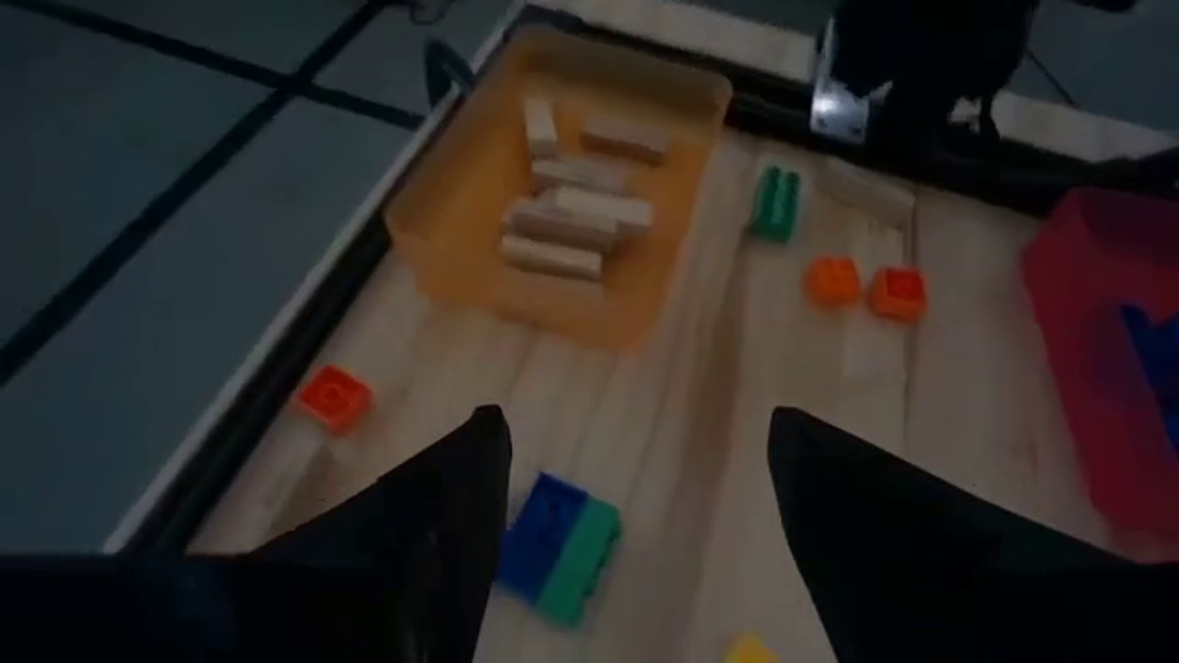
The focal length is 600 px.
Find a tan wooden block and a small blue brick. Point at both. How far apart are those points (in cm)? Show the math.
Tan wooden block: at (538, 256), depth ≈ 42.2 cm
Small blue brick: at (538, 533), depth ≈ 32.2 cm
Difference across the image ≈ 16.3 cm
Depth difference = 42.2 − 32.2 = 10.0 cm
Distance = √(difference across the image² + depth difference²) = √(16.3² + 10.0²) = 19.1 cm
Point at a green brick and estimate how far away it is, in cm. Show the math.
Pixel: (571, 582)
Edge pixels: (553, 619), (610, 506)
Span in pixels = √((610 − 553)² + (619 − 506)²) = 127 px
True span ≈ 6.4 cm
Distance from the camera = focal length × true span / span in pixels = 600 × 6.4 / 127 = 30.2 cm
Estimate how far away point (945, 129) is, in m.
0.54
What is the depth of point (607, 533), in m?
0.32
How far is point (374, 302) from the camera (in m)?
0.42
